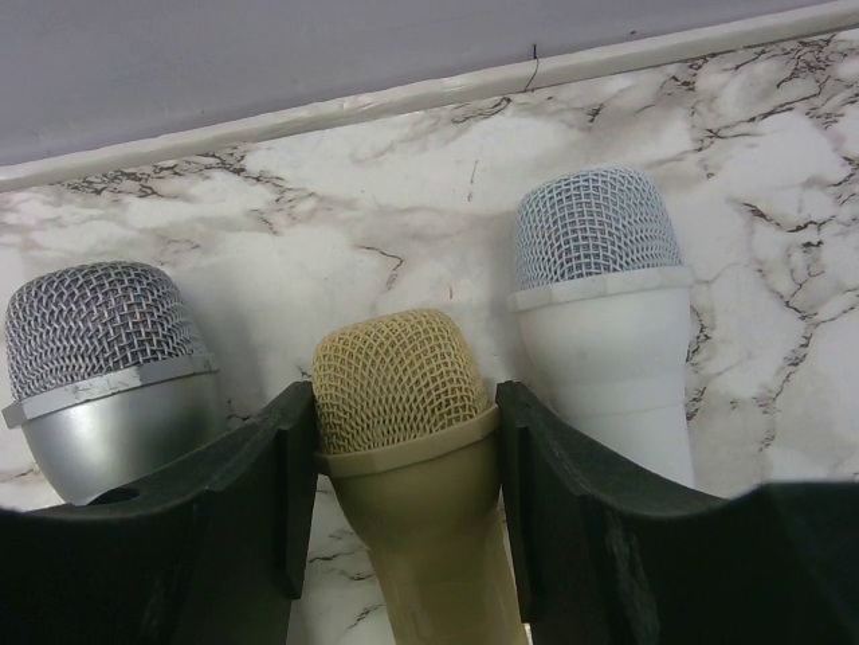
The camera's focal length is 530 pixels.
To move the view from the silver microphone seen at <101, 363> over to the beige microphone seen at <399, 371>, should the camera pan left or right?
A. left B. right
B
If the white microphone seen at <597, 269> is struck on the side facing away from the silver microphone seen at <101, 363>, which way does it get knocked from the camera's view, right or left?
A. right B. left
B
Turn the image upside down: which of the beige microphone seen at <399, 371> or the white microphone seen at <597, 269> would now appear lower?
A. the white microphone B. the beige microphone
A
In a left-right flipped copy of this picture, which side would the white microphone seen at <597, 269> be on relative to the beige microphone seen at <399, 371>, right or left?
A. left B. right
A
